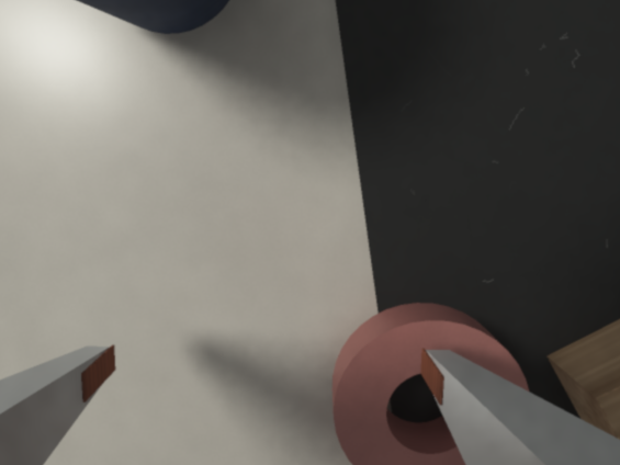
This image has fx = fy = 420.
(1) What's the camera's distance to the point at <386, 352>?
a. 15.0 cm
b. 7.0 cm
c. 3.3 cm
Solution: a. 15.0 cm
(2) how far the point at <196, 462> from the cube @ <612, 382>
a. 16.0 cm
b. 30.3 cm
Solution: a. 16.0 cm
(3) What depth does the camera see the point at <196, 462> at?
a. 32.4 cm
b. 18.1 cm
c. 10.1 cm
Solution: b. 18.1 cm
